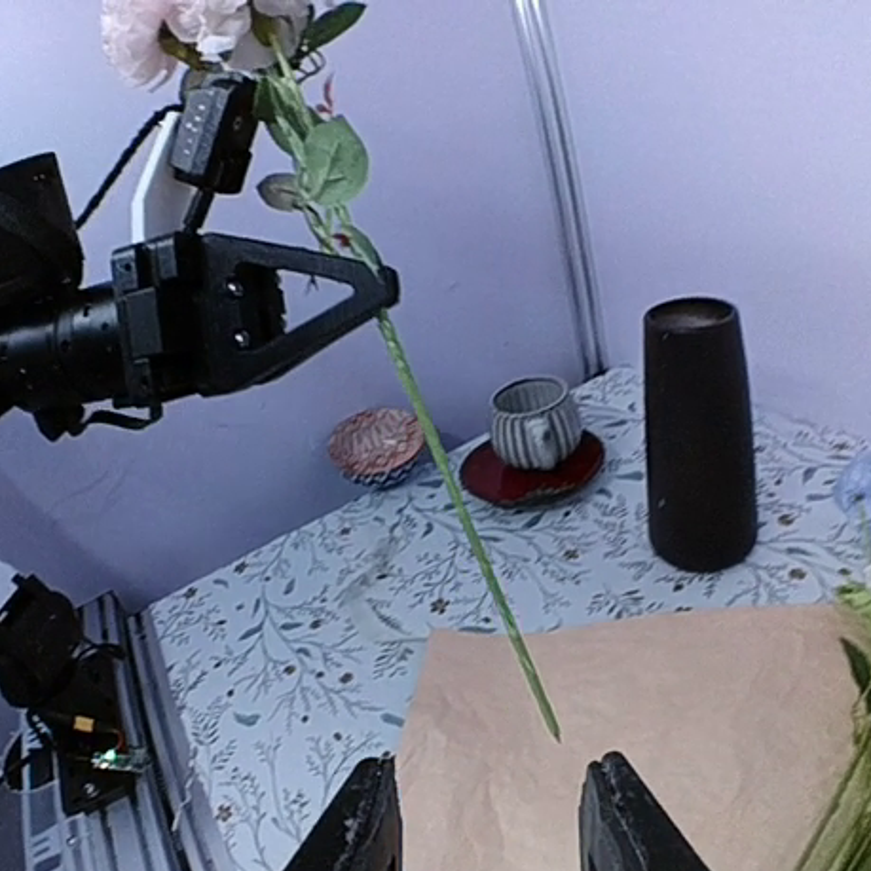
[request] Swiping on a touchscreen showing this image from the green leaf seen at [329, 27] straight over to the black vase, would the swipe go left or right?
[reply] Right
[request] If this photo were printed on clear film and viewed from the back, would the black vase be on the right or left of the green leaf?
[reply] Left
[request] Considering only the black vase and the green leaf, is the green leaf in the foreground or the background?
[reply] The foreground
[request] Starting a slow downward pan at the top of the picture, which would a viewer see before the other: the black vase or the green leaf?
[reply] The green leaf
